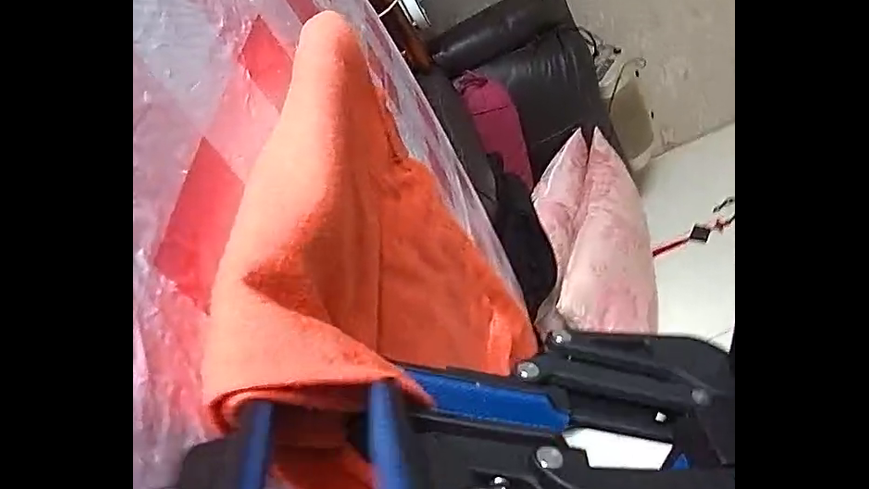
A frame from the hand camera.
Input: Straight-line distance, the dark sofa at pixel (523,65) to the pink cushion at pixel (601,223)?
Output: 47.6 cm
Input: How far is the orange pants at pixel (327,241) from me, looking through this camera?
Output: 15.4 cm
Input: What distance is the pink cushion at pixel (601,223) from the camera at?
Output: 131.1 cm
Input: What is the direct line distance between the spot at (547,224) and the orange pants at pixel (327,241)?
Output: 122.7 cm
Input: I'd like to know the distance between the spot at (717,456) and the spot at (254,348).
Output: 11.8 cm
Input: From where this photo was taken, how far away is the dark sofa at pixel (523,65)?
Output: 147.0 cm
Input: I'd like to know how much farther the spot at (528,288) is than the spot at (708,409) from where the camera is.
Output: 101.5 cm
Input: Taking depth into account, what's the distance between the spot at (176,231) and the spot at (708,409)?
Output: 15.7 cm
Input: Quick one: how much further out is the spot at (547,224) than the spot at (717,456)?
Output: 121.5 cm
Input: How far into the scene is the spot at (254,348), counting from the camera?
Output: 11.6 cm
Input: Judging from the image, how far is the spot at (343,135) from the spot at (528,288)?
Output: 100.7 cm
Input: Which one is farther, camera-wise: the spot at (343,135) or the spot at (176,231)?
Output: the spot at (343,135)
